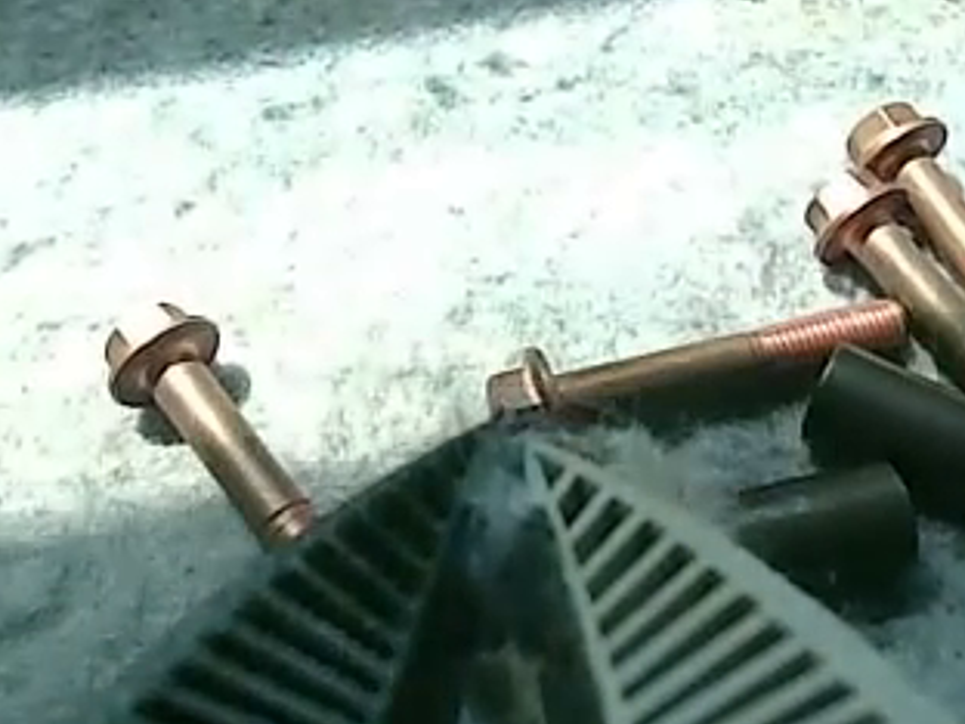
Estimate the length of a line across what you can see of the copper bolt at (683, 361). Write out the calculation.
Actual span: about 7.5 cm
Edges: (486, 390), (905, 329)
Span in the image = sqrt((905 - 486)^2 + (390 - 329)^2) = 423 px
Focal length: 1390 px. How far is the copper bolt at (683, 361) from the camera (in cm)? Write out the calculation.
Depth = focal length * actual span / span in the image = 1390 * 7.5 / 423 = 24.6 cm
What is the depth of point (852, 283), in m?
0.259
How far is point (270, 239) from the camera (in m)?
0.266
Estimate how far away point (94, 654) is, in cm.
21.8
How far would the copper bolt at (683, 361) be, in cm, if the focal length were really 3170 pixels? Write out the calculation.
Depth = focal length * actual span / span in the image = 3170 * 7.5 / 423 = 56.2 cm
